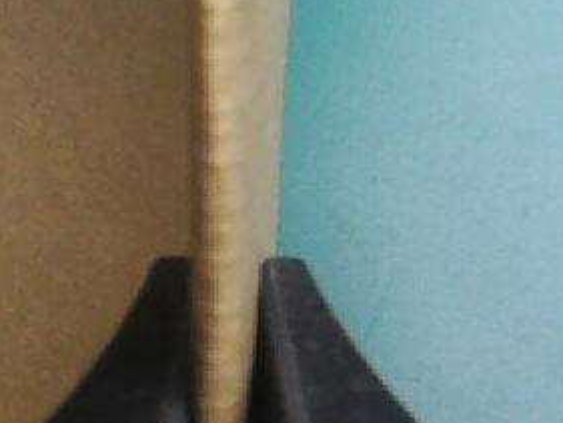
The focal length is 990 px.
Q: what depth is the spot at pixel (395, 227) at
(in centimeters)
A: 38.2 centimeters
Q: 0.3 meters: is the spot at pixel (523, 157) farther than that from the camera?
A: yep
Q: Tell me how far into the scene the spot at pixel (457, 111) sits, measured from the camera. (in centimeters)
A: 39.4 centimeters
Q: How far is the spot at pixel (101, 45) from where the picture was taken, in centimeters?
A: 19.9 centimeters
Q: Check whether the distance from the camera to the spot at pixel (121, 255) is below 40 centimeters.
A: yep
